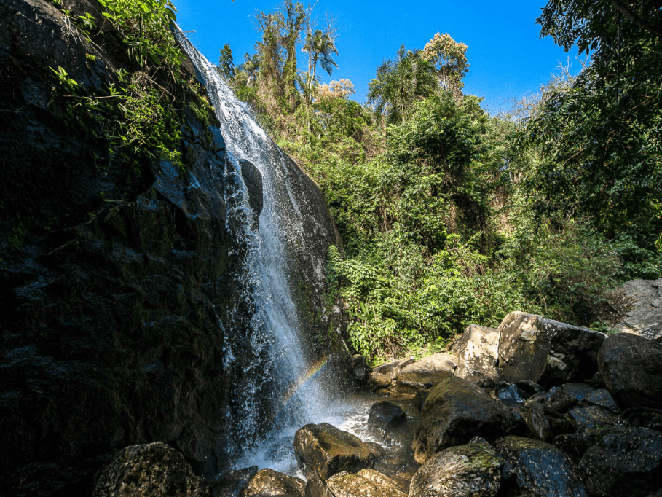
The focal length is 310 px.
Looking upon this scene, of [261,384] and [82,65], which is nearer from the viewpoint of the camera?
[82,65]

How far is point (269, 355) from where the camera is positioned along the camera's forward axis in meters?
6.22

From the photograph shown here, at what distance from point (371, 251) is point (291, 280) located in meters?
4.36

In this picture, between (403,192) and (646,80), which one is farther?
(403,192)

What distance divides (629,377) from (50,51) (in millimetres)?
8936

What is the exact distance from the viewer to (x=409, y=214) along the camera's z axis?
1180 cm

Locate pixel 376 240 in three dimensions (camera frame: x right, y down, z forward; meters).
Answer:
(1.73, -0.32, 11.70)

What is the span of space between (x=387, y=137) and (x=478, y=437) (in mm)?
13204

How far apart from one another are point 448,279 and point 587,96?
6.17m

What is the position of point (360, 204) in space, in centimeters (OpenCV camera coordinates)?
(118, -172, 1217)

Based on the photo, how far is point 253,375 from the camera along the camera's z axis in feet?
18.7

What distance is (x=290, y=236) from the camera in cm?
864

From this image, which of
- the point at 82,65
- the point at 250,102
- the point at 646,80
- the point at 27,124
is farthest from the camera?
the point at 250,102

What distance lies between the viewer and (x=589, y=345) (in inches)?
255

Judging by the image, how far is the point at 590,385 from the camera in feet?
20.1

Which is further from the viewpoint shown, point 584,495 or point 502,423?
point 502,423

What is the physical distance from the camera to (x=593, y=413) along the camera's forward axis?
4.69 m

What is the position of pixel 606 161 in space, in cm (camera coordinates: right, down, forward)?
(447, -141, 497)

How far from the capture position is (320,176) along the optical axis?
41.6 ft

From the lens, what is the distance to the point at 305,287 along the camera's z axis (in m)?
8.41

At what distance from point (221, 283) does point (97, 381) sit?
2.23 meters

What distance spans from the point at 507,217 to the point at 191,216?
53.2 ft

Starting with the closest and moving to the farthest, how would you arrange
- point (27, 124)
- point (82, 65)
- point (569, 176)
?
1. point (27, 124)
2. point (82, 65)
3. point (569, 176)
